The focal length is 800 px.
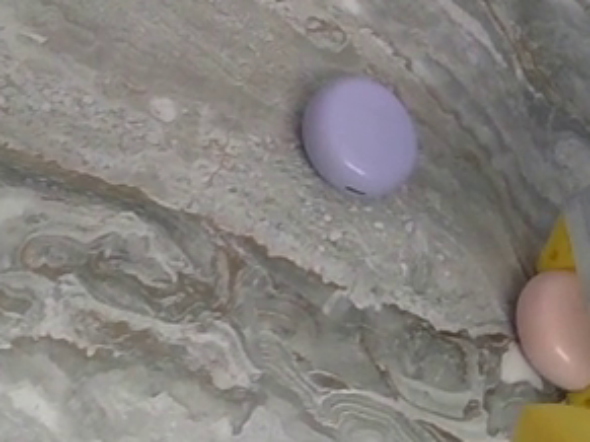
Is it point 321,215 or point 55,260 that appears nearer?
point 55,260

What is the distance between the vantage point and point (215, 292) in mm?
277

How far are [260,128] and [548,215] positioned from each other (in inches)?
5.96

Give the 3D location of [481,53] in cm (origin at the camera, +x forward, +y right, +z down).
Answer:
(39.7, 8.9, -8.1)

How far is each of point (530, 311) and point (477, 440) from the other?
0.057 m

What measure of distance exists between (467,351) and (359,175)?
8.4 centimetres

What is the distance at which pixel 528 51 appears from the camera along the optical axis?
1.370ft

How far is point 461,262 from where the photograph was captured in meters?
0.346

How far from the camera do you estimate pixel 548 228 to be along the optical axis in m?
0.382

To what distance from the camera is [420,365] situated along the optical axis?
12.48 inches

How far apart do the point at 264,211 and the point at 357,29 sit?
0.352 ft

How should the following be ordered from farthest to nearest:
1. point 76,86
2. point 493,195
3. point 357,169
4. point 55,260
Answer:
point 493,195
point 357,169
point 76,86
point 55,260

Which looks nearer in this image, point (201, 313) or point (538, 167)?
point (201, 313)

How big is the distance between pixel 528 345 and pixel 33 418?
0.669 ft

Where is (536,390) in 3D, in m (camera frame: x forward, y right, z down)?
(0.346, 0.095, 0.067)

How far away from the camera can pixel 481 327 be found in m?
0.340

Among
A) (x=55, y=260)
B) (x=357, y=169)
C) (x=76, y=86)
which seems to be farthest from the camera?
(x=357, y=169)

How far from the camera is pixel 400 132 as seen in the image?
321mm

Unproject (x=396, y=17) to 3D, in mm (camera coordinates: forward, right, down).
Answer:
(373, 46, -94)

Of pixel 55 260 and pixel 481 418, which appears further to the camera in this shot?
pixel 481 418

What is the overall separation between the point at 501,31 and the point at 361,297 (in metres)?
0.177

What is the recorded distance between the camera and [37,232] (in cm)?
24.7

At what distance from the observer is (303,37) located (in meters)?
0.336
